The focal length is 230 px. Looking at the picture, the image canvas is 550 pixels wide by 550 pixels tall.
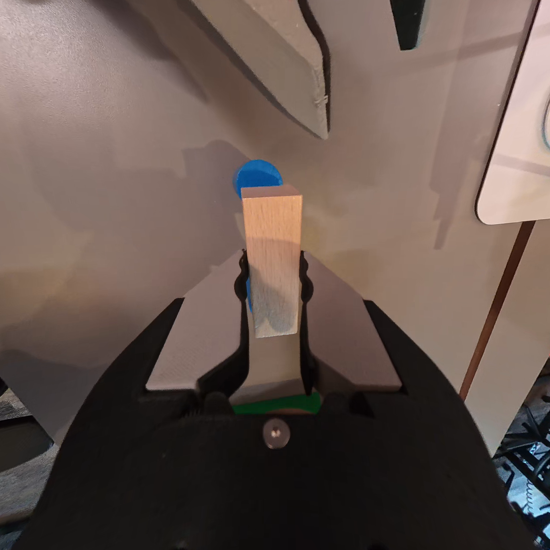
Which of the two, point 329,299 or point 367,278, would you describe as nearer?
point 329,299

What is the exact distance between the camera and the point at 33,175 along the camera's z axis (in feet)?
0.547

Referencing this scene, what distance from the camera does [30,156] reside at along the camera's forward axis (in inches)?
6.39

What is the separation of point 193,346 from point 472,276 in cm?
35.8

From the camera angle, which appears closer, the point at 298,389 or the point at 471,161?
the point at 471,161

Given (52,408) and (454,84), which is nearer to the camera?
(454,84)

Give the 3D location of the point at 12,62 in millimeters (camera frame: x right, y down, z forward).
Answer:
(-162, -131, 143)

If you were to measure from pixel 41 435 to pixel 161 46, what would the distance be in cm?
51.0

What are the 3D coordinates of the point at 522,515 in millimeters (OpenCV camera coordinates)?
(2481, 2414, 2317)

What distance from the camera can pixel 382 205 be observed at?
0.760 ft

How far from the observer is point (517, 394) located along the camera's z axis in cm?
44.8

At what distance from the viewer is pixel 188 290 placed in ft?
0.742

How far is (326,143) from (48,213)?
0.752ft

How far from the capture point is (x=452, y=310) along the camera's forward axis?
31.5cm

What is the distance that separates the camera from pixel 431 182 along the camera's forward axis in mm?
232

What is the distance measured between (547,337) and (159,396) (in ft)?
1.941

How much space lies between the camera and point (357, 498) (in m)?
0.041
